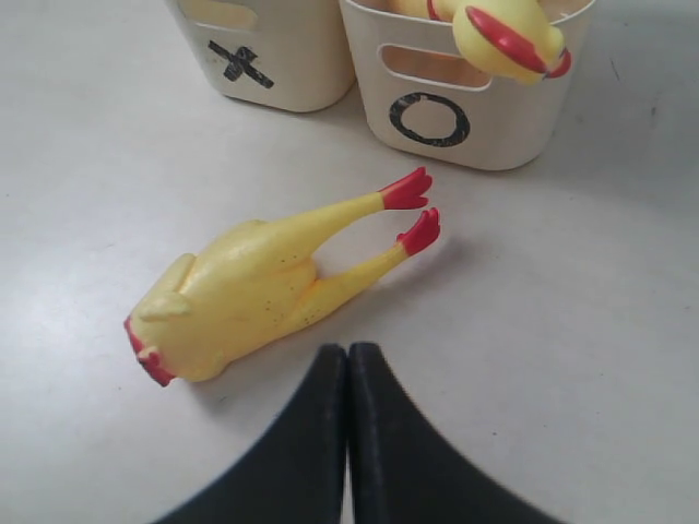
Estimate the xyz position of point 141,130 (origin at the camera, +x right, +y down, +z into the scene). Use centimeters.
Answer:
(-20.3, -10.9, 53.3)

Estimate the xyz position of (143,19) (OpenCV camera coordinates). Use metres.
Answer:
(-0.240, -0.261, 0.637)

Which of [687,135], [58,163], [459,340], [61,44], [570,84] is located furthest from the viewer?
[61,44]

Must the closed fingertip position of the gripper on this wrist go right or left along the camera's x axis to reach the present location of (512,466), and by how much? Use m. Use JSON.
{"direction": "right", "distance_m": 0.098}

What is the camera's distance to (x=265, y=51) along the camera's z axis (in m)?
0.445

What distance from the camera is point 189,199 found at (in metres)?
0.474

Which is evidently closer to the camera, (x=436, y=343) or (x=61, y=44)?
(x=436, y=343)

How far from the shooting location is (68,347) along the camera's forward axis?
41.0 cm

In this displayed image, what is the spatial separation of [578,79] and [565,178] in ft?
0.375

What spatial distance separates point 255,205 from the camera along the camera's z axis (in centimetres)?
45.8

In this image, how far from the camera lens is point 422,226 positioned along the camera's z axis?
0.383 meters

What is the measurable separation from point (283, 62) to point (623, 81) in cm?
29.4

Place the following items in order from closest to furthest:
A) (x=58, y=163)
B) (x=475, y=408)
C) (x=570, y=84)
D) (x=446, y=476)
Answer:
1. (x=446, y=476)
2. (x=475, y=408)
3. (x=570, y=84)
4. (x=58, y=163)

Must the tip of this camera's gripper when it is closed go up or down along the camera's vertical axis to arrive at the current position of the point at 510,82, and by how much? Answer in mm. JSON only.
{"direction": "up", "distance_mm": 134}

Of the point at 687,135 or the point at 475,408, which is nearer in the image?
the point at 475,408

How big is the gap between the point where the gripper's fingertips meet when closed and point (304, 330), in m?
0.272

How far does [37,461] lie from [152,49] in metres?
0.432

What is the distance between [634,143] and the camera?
434 mm

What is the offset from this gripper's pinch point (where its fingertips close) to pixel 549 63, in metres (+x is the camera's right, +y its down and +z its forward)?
(0.088, -0.109, 0.115)

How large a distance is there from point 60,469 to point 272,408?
0.146 meters

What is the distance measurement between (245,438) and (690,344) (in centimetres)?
29.1

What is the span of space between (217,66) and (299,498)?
48.0 cm

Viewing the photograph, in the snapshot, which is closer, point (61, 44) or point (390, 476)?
point (390, 476)

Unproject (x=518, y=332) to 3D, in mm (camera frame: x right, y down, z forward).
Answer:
(115, 61, 364)

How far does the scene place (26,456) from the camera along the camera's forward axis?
14.54 inches

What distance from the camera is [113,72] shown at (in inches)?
23.28

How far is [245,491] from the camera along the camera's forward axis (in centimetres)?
6.6
